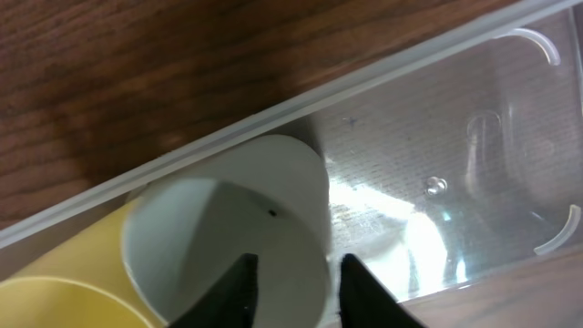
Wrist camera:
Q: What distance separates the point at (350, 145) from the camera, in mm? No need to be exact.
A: approx. 174 mm
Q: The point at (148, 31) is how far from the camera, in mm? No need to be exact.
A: approx. 155 mm
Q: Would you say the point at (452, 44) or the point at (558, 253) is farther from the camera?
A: the point at (558, 253)
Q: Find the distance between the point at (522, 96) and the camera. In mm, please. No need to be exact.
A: approx. 160 mm
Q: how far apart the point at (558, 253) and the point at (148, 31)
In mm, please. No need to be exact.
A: approx. 288 mm
